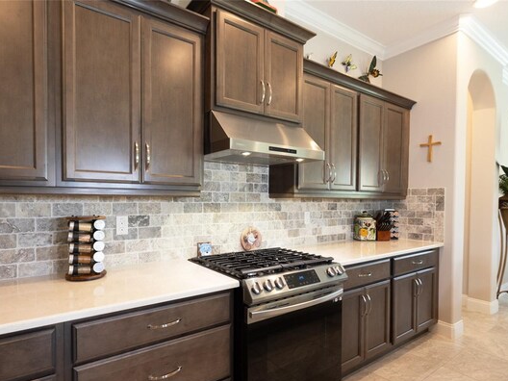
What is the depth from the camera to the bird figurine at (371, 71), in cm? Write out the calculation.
Edge pixels: (376, 56), (359, 79)
Physical size across the view ≈ 32.4 cm
Apparent size = √((376 - 359)² + (79 - 56)²) = 29 px
Focal length ≈ 310 px
Distance = focal length · physical size / apparent size = 310 · 32.4 / 29 = 346.3 cm
